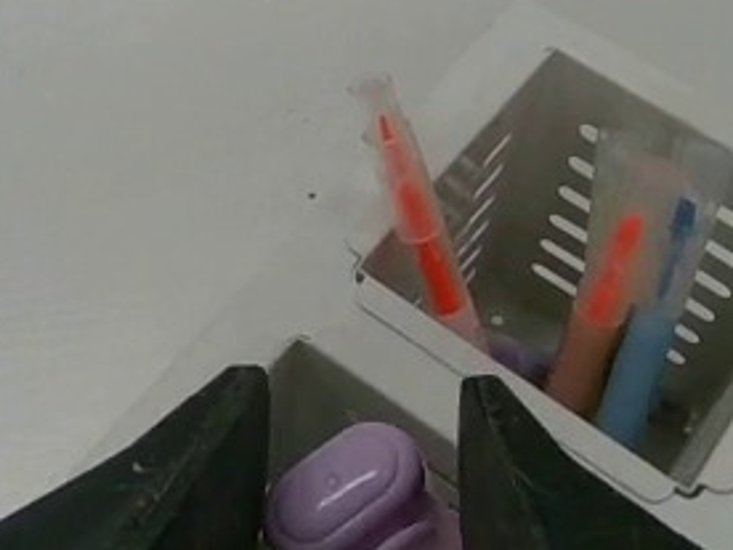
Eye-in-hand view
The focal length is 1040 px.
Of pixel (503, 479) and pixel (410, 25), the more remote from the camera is pixel (410, 25).
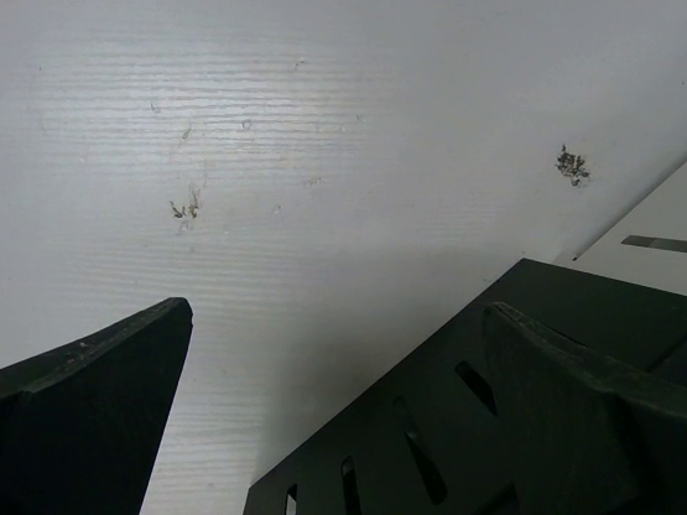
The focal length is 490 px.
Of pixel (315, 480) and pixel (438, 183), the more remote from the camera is pixel (438, 183).
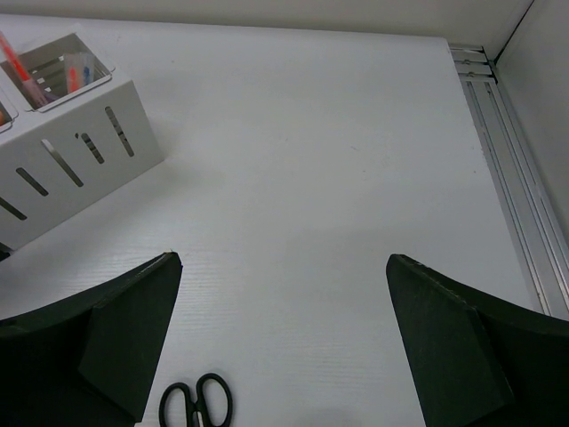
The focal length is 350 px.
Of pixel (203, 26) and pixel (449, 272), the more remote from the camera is pixel (203, 26).
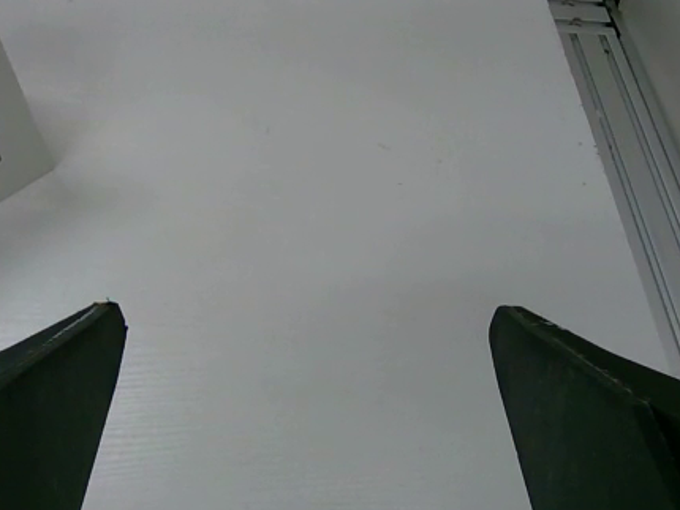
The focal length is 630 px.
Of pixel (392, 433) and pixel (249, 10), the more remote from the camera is pixel (249, 10).
